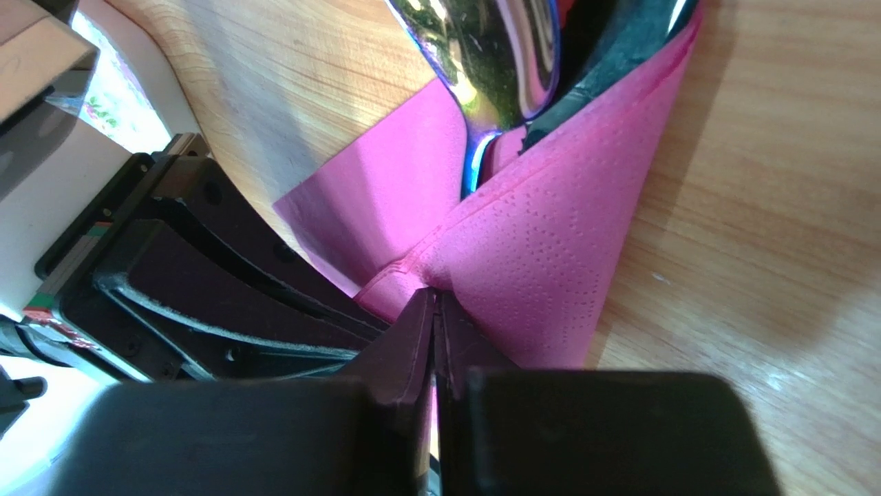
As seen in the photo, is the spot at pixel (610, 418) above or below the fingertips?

below

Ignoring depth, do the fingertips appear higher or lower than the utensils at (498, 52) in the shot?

lower

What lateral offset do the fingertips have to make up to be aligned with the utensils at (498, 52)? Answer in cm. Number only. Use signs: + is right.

1.1

